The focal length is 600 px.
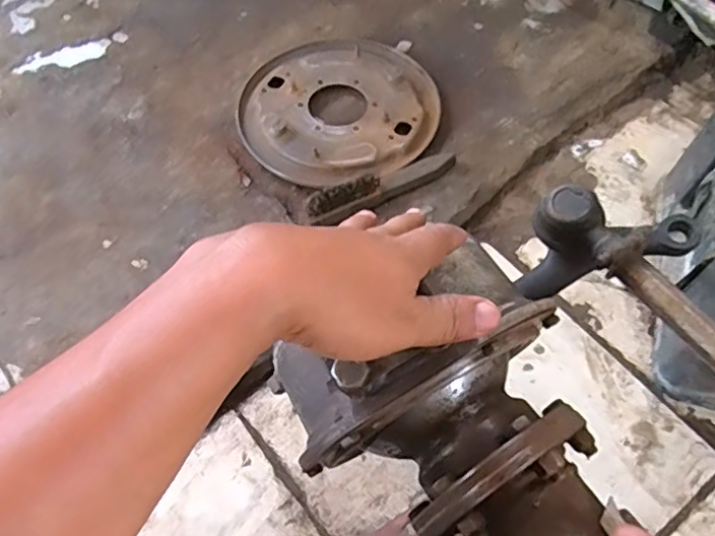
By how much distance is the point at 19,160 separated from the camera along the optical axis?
85.1 centimetres

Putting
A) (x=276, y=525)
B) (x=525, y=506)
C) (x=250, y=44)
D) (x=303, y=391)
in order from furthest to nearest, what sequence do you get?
(x=250, y=44) → (x=276, y=525) → (x=303, y=391) → (x=525, y=506)

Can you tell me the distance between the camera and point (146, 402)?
0.699ft

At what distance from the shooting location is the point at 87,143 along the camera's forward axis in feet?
2.863

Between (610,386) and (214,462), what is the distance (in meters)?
0.469

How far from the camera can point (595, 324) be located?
0.764 meters

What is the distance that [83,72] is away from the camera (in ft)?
3.061

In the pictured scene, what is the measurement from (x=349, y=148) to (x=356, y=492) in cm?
45.7

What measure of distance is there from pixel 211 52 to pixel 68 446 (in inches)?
34.40

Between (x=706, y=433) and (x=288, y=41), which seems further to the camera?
(x=288, y=41)

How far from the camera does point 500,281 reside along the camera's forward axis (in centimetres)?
39.0

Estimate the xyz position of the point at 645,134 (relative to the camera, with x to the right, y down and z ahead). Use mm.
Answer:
(422, -196, 897)

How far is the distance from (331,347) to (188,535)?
1.577ft

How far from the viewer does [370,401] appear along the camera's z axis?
13.05 inches

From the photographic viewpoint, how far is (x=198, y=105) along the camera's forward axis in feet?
2.987

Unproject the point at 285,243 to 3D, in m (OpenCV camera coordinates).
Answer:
(-0.029, -0.010, 0.238)

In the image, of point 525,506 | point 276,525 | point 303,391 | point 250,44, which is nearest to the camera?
point 525,506

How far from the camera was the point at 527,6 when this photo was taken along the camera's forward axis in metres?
1.005

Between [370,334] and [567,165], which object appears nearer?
[370,334]

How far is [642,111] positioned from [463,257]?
0.688 m

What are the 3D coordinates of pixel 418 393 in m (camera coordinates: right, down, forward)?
(0.034, 0.070, 0.338)

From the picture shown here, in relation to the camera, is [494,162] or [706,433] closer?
[706,433]

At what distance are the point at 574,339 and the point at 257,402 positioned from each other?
39.3 cm
